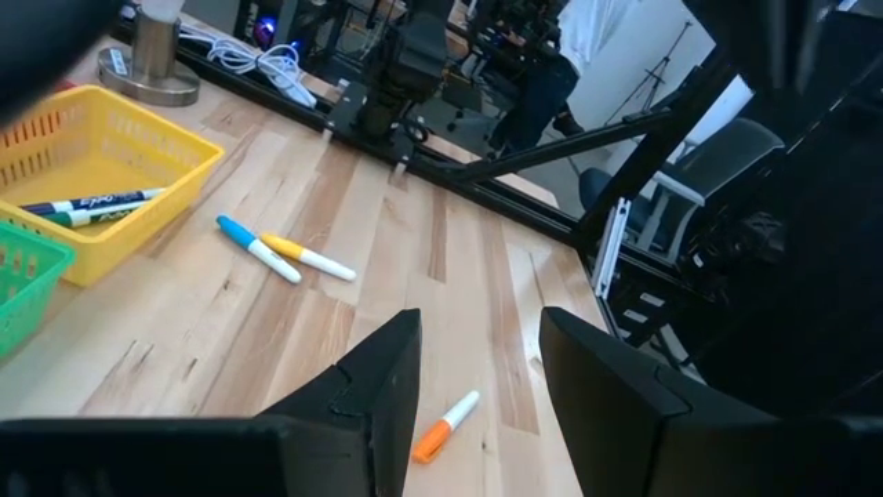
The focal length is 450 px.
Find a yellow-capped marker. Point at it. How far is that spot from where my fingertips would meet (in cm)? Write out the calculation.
Where the fingertips would meet: at (486, 330), depth ≈ 11.0 cm
Yellow-capped marker: at (283, 246), depth ≈ 38.7 cm
Forward = object depth - fingertip depth = 38.7 - 11.0 = 27.7 cm
Right of the fingertips ≈ -15.0 cm
Down from the fingertips ≈ -2.5 cm
Total distance = √(forward² + right² + down²) = √(27.7² + (-15.0)² + (-2.5)²) = 31.6 cm
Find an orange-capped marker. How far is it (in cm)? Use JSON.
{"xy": [431, 443], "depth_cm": 31.5}
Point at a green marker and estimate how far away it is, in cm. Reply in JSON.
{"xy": [87, 216], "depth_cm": 31.5}
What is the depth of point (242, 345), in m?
0.31
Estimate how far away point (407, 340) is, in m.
0.09
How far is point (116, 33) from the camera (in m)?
0.54
